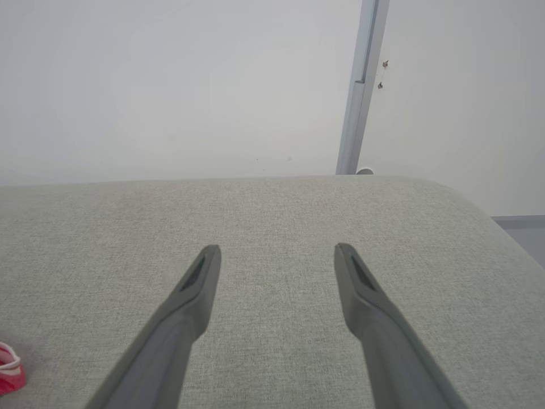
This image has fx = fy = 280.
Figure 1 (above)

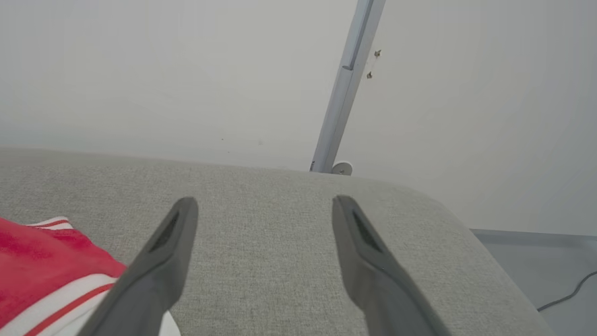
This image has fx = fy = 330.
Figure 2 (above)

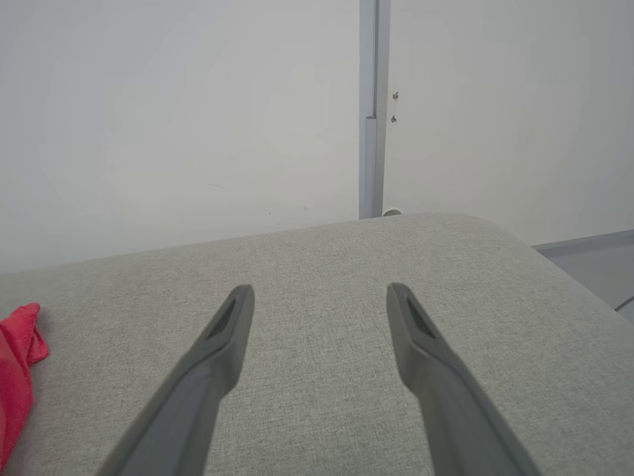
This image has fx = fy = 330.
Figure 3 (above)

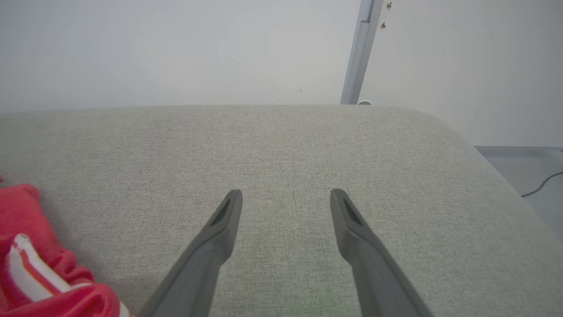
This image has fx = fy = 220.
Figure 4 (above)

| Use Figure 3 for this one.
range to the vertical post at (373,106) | 55 cm |
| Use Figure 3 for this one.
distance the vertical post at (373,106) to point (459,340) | 43 cm |
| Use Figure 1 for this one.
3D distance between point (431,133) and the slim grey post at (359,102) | 20 cm |
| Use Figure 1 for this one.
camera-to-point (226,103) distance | 51 cm |
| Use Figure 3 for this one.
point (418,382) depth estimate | 8 cm |
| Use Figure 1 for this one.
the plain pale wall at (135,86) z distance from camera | 47 cm |
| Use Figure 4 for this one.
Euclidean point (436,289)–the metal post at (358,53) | 48 cm |
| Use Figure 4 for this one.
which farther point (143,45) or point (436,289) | Point (143,45) |
